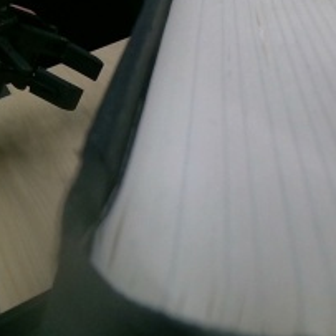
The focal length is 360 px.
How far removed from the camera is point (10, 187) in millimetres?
368

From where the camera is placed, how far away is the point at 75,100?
32.8 cm

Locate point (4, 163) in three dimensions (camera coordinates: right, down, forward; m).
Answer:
(-0.171, -0.005, 0.401)

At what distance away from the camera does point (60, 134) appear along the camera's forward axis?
419mm

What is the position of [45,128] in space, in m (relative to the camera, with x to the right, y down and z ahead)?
(-0.140, -0.046, 0.436)

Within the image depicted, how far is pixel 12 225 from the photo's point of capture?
32.9 cm

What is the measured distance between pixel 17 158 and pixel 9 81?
118 mm

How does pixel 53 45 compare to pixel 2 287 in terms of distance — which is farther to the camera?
pixel 53 45

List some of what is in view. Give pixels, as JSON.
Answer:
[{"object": "page block", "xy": [321, 159]}]

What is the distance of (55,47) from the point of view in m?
0.38

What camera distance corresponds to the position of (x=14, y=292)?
0.910 ft

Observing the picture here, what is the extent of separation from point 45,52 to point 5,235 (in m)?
0.18

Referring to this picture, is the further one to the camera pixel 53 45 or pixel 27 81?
pixel 53 45

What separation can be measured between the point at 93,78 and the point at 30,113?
116 millimetres

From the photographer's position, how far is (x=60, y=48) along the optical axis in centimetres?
38.2

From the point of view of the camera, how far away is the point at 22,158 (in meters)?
0.40

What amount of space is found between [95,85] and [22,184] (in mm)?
181
